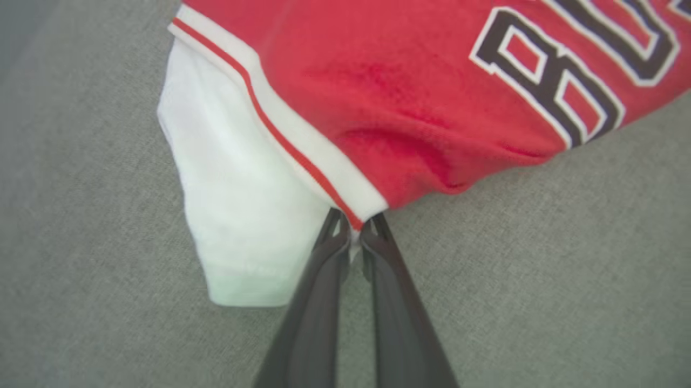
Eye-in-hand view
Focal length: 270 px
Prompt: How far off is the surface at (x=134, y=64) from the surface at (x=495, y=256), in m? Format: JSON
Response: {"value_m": 0.216}

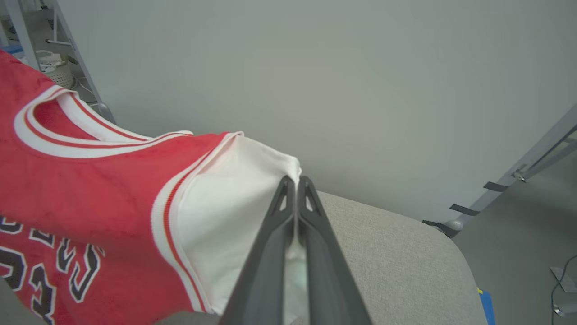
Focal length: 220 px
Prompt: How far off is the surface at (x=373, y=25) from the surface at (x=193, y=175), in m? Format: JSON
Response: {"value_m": 0.382}

